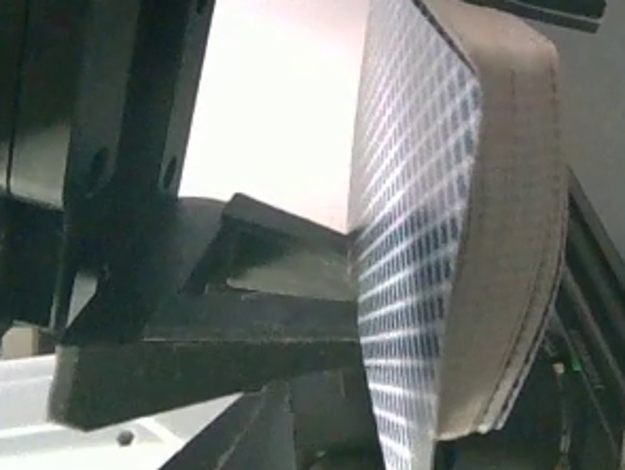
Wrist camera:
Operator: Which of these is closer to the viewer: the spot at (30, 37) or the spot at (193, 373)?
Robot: The spot at (30, 37)
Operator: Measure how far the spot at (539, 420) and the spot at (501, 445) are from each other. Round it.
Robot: Around 0.02 meters
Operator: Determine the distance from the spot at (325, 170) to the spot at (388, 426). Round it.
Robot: Around 0.56 meters
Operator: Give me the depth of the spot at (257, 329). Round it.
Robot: Around 0.15 meters
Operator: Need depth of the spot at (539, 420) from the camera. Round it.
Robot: Around 0.35 meters
